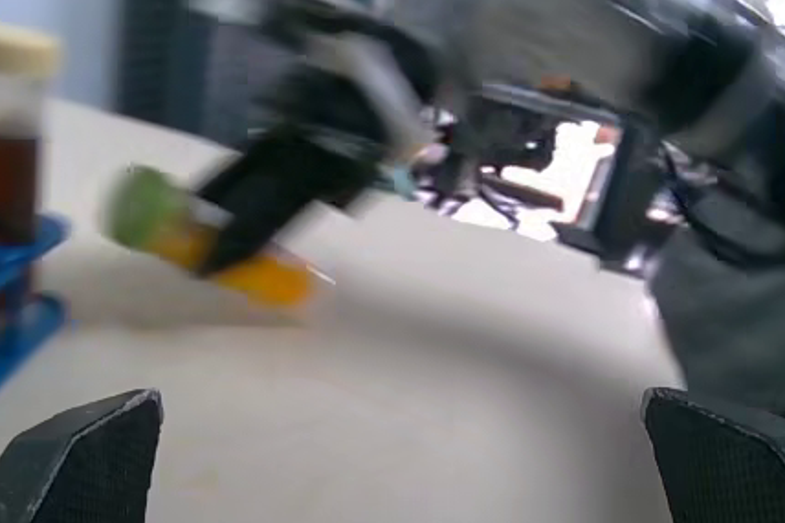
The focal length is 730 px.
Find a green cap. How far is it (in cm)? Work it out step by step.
Location: (145, 200)
Edge pixels: (109, 238), (169, 178)
Size in pixels = sqrt((169 - 109)**2 + (238 - 178)**2) = 85 px
Actual size ~ 3.8 cm
Distance = focal length * actual size / size in pixels = 730 * 3.8 / 85 = 32.6 cm
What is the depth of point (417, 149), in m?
0.326
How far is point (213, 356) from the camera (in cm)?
31.6
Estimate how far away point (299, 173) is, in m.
0.331
